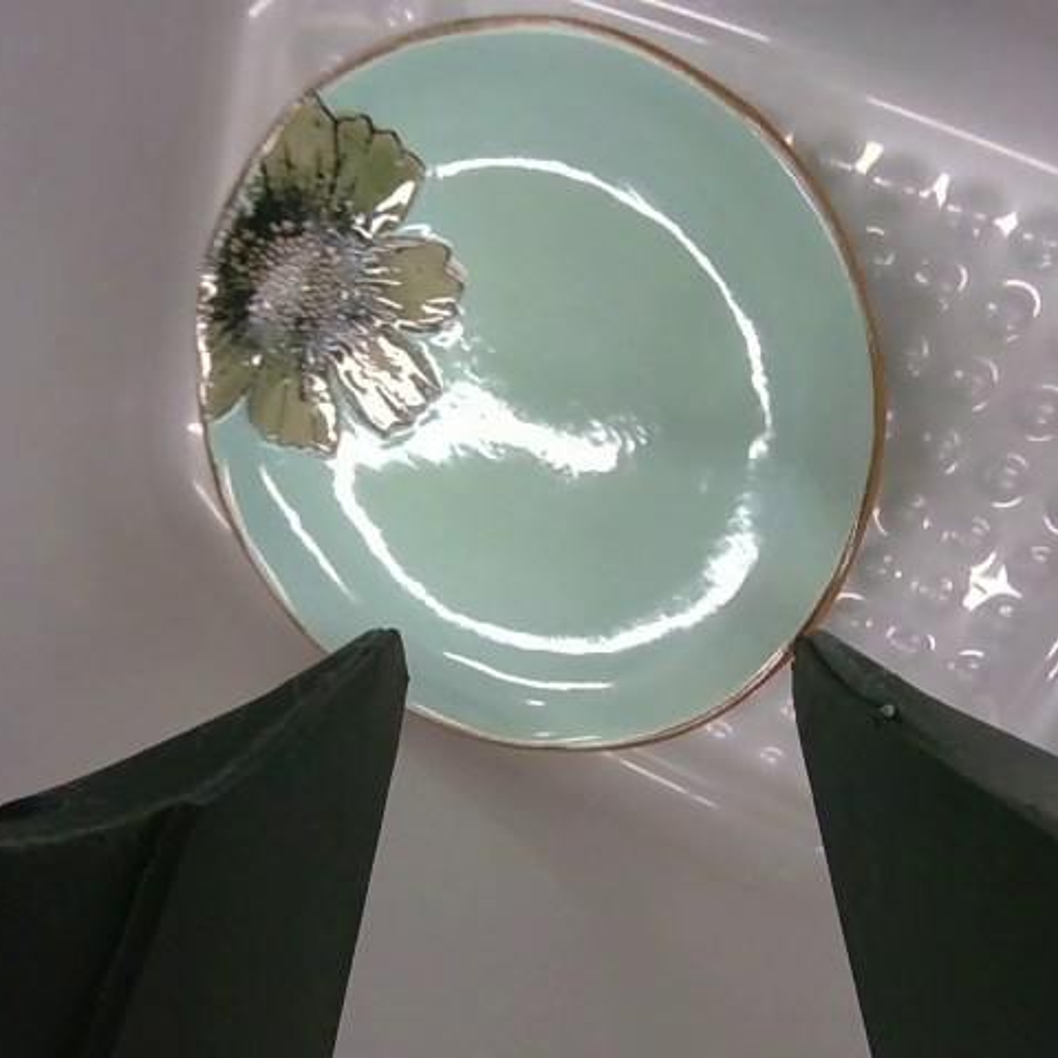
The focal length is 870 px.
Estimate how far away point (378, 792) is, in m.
0.134
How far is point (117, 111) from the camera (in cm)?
20.0
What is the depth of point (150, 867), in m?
0.067
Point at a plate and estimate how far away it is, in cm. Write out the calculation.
Location: (536, 358)
Endpoints: (243, 176), (838, 582)
Size in the image = sqrt((838 - 243)**2 + (582 - 176)**2) = 720 px
Physical size ~ 19.5 cm
Distance = focal length * physical size / size in the image = 870 * 19.5 / 720 = 23.6 cm
